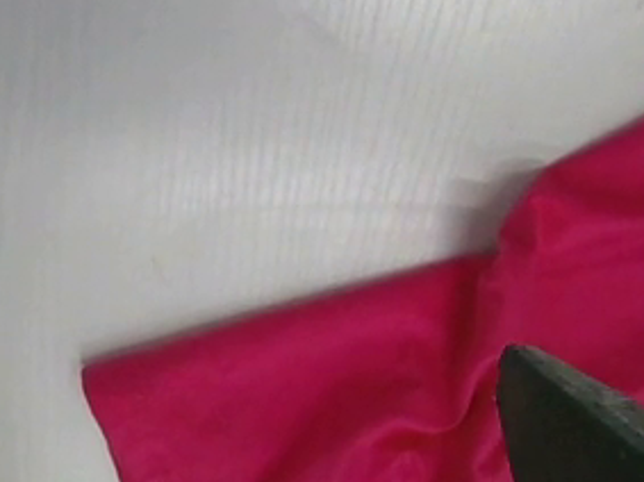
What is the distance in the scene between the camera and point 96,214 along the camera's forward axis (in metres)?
0.30

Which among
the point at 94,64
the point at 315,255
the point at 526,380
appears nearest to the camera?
the point at 526,380

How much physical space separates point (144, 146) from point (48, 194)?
37 millimetres

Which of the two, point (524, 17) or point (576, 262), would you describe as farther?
point (576, 262)

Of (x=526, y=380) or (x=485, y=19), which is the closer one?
(x=526, y=380)

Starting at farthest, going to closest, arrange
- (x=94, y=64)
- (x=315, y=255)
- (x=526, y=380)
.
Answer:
(x=315, y=255) > (x=94, y=64) > (x=526, y=380)

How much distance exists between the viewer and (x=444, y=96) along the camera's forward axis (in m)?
0.30

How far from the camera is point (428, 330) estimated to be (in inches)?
13.10

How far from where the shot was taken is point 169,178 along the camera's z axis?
302 millimetres

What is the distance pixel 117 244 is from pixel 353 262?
0.08 m

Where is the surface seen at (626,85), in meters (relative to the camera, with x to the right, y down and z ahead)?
(0.099, -0.051, 0.310)

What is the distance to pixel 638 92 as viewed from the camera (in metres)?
0.31

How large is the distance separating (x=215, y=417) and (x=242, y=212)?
0.08 meters

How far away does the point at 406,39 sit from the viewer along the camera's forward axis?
293 mm

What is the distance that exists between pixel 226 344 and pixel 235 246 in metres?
0.04

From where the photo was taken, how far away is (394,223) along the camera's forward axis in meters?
0.32

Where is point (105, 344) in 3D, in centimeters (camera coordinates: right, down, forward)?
(-8.2, 3.9, 32.7)

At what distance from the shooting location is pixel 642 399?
35.9cm

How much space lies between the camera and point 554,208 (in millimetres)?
315

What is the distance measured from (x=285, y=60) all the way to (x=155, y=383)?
126 millimetres

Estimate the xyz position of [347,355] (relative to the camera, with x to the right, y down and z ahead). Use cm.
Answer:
(0.7, 4.3, 33.4)

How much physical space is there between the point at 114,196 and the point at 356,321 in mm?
97

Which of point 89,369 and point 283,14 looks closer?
point 283,14
